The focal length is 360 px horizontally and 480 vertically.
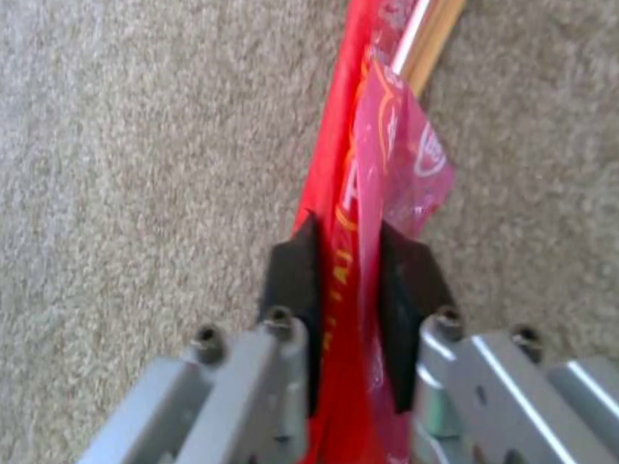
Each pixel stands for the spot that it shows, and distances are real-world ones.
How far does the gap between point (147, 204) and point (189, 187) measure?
0.074 ft

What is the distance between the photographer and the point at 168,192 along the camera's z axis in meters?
0.165

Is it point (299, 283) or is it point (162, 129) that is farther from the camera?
point (162, 129)

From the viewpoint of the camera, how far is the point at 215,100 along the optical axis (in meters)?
0.166

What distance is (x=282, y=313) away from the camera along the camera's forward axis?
3.17 inches

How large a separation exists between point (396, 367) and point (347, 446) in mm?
34

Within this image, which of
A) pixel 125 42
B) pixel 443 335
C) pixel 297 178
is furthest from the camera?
pixel 125 42

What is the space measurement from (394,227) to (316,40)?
7.7 cm

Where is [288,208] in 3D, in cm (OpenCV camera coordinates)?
(-0.9, -0.7, 15.0)

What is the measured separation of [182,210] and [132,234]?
27mm

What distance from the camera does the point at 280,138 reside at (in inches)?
6.06

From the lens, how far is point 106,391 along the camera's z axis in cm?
16.0

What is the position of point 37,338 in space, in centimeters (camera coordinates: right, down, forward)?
(-13.4, 3.9, 17.4)

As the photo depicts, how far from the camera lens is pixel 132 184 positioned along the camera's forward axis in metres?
0.171

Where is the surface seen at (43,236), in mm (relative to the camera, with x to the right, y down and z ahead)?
(-134, 2, 179)

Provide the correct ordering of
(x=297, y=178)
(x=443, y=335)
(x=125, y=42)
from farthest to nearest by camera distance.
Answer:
(x=125, y=42) → (x=297, y=178) → (x=443, y=335)

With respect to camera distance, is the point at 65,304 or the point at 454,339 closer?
the point at 454,339

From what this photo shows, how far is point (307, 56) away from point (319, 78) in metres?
0.010

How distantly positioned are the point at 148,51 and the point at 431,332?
17.1cm

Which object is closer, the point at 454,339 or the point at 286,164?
the point at 454,339

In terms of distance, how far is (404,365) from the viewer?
85 mm

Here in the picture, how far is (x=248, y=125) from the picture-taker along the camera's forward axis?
0.159 metres

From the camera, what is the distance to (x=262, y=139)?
0.512 ft
